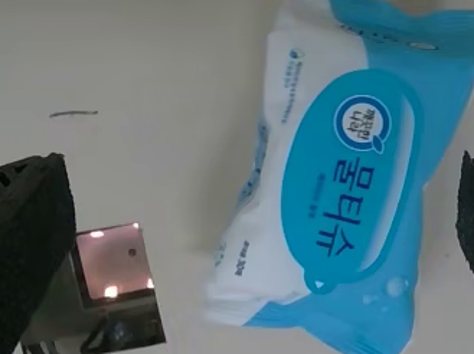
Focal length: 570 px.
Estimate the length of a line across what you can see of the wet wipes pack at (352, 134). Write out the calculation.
True span ~ 13.6 cm
Edges: (302, 327), (387, 3)
Span in the image = sqrt((387 - 302)**2 + (327 - 3)**2) = 335 px
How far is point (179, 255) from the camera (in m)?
0.269
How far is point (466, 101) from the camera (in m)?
0.212
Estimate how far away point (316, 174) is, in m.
0.204
